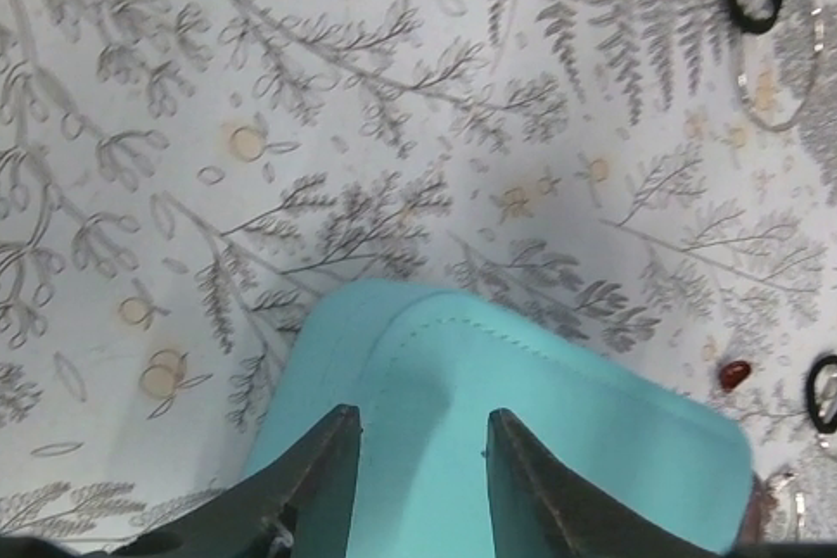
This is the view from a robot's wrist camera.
Question: Does reaching the small red bead mean moving the hand left or right?
Answer: right

Question: From the tips of the fingers, how far forward along the approach axis is the small red bead? I need it in cm. Number only.
Answer: 10

Question: Tell me the distance from the viewpoint to the rounded teal stitched case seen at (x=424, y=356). I need it in cm. Number only.
Answer: 16

